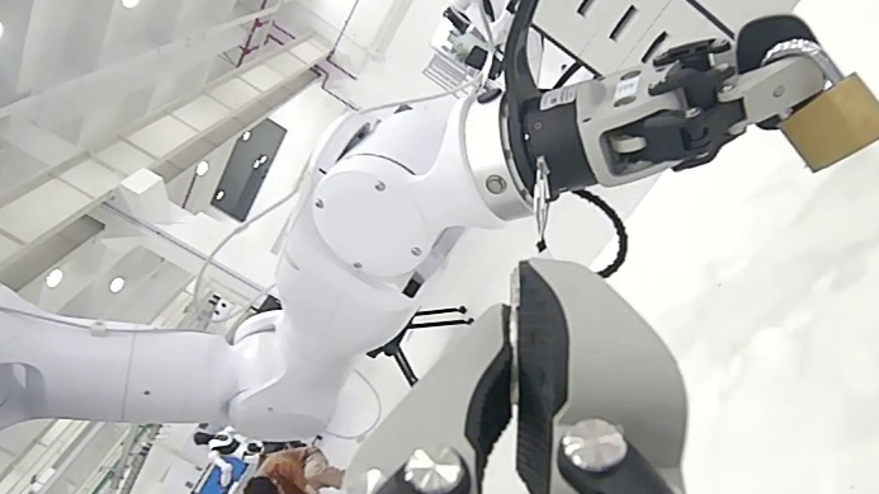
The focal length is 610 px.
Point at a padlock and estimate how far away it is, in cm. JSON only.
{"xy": [839, 123], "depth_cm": 28.3}
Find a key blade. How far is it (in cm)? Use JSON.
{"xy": [539, 207], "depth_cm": 33.6}
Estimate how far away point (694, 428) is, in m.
0.354
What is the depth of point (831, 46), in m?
0.429
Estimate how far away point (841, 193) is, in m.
0.337
